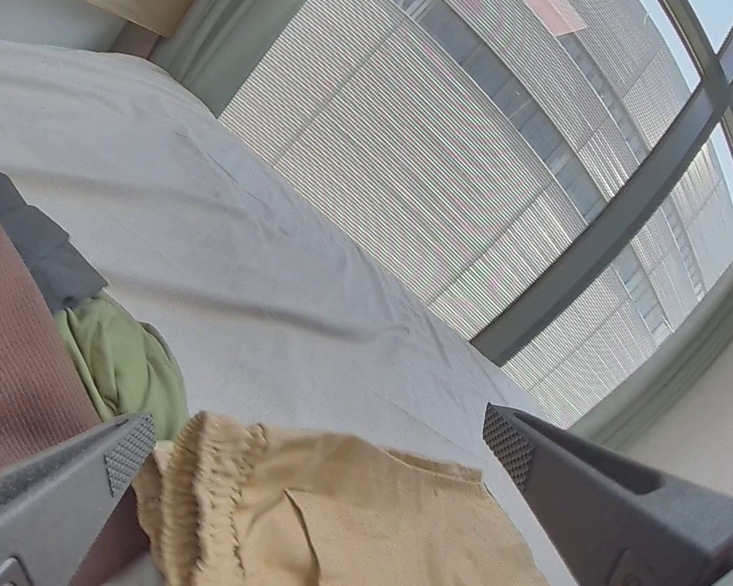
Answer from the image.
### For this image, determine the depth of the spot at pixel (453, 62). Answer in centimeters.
Approx. 98.3 cm

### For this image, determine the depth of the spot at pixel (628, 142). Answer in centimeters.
Approx. 118.5 cm

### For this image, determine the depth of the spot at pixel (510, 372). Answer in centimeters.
Approx. 151.4 cm

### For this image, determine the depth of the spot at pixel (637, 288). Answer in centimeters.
Approx. 141.9 cm

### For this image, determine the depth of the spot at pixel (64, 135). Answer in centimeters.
Approx. 28.3 cm

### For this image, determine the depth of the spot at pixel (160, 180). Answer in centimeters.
Approx. 39.9 cm

